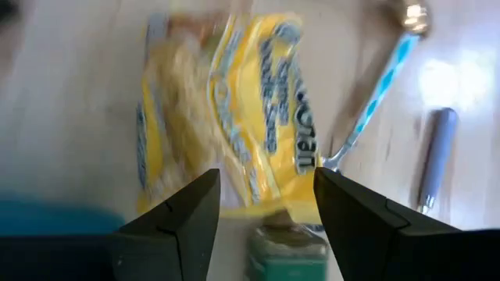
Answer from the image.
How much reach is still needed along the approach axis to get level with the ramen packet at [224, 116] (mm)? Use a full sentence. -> The along-axis distance from the fingertips to the ramen packet at [224, 116] works out to 38mm.
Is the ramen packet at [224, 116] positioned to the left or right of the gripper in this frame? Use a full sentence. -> The lateral correction needed for the ramen packet at [224, 116] is to the left.
